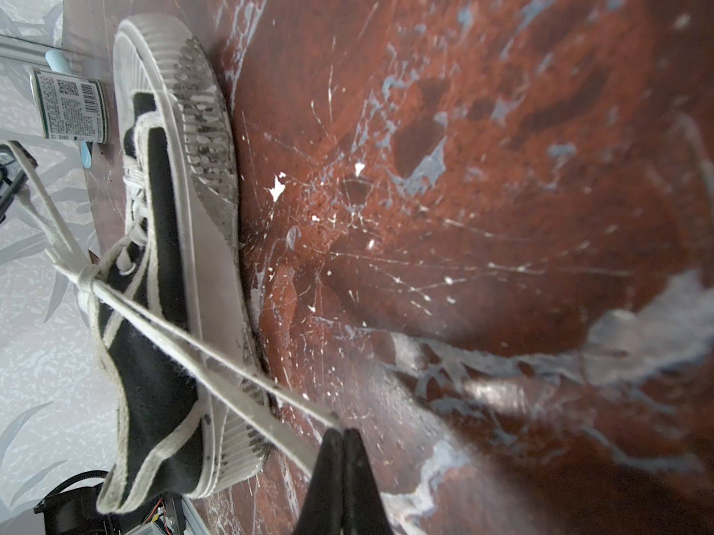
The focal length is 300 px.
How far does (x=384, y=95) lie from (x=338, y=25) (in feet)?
0.103

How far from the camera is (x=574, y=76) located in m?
0.065

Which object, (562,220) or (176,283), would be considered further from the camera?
(176,283)

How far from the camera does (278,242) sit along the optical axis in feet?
0.481

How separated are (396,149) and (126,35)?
0.483 ft

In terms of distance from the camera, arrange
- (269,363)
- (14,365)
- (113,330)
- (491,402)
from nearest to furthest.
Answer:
(491,402)
(113,330)
(269,363)
(14,365)

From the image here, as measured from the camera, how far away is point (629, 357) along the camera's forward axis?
66 mm

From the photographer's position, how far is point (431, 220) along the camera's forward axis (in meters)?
0.090

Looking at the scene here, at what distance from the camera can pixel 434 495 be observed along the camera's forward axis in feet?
0.346

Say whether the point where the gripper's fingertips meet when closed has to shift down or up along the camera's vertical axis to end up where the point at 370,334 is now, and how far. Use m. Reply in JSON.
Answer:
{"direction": "up", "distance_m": 0.027}

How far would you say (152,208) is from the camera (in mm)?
135

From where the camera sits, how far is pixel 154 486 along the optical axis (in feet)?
0.448

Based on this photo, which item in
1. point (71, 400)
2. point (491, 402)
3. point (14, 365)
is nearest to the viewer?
point (491, 402)

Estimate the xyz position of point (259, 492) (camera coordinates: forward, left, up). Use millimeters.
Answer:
(211, 70, -151)

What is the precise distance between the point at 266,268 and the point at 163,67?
3.91 inches

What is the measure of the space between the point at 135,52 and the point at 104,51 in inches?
11.71

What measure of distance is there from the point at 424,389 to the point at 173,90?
6.36 inches

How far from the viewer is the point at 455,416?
0.095 m

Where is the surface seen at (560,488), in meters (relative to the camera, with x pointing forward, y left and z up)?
(0.078, -0.050, -0.052)

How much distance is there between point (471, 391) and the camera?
9.0 cm

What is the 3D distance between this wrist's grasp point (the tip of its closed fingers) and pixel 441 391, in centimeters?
3.6

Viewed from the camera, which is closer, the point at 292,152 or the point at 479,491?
the point at 479,491

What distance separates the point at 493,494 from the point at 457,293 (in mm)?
56

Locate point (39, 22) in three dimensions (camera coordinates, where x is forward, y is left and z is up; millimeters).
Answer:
(537, 600, 436)

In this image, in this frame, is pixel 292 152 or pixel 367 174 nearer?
pixel 367 174

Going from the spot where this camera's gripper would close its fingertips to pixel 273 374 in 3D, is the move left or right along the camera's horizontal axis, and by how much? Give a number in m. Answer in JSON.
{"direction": "left", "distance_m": 0.041}

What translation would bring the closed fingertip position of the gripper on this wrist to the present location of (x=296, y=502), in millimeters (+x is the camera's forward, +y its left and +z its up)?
(81, 29, -78)
